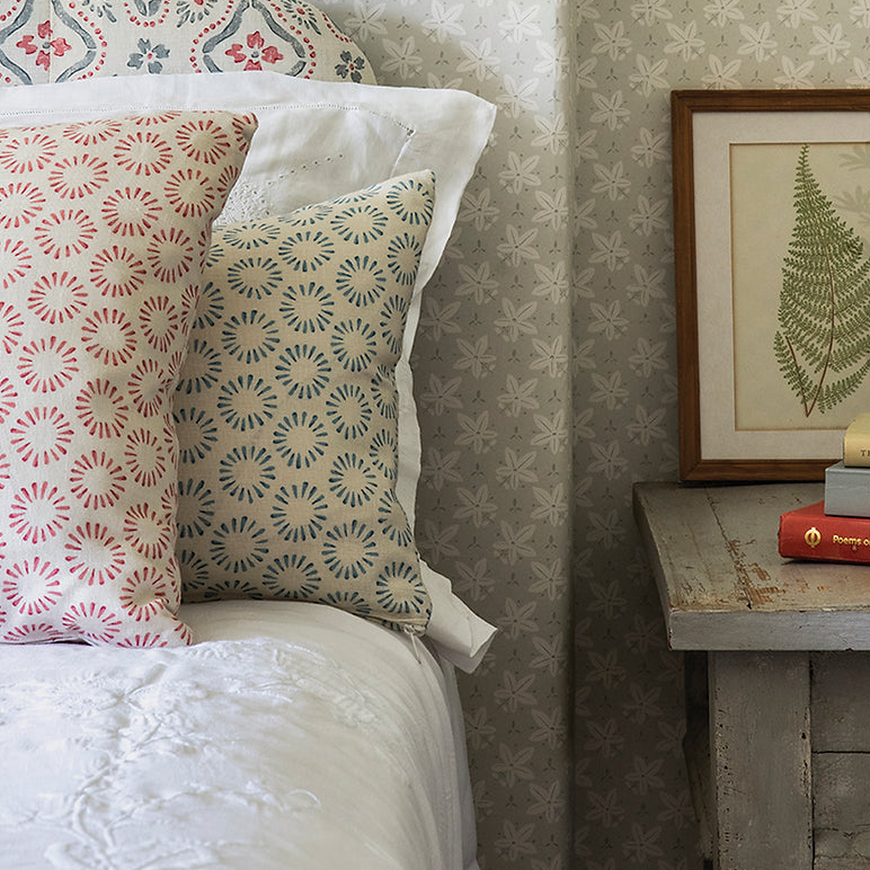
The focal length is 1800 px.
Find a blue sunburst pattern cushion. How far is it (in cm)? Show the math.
Pixel: (303, 408)
Edge pixels: (286, 597), (327, 202)
Span in the image = √((327 - 286)² + (597 - 202)²) = 397 px
Real span ≈ 38.0 cm
Distance from the camera = focal length · real span / span in the image = 1800 · 38.0 / 397 = 172.3 cm
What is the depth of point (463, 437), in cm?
215.1
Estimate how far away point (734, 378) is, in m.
2.23
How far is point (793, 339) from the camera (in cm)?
223.3
